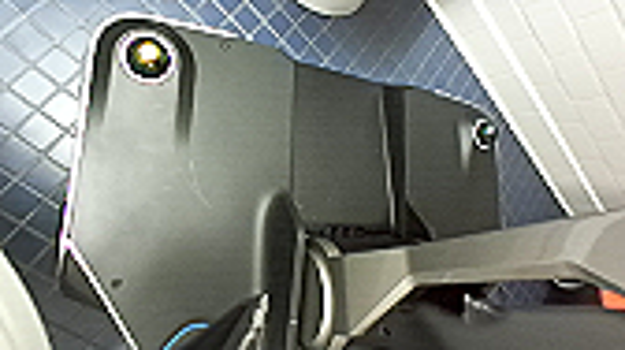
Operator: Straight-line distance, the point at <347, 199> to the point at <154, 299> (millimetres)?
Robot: roughly 280 mm
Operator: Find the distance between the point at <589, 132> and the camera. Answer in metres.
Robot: roughly 0.903 m
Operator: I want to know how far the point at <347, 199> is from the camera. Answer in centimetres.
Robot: roughly 48.9 cm
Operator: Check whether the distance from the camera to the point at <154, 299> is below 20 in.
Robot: yes
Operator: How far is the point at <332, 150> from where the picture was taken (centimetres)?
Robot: roughly 49.5 cm
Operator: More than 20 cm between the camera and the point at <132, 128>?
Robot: yes
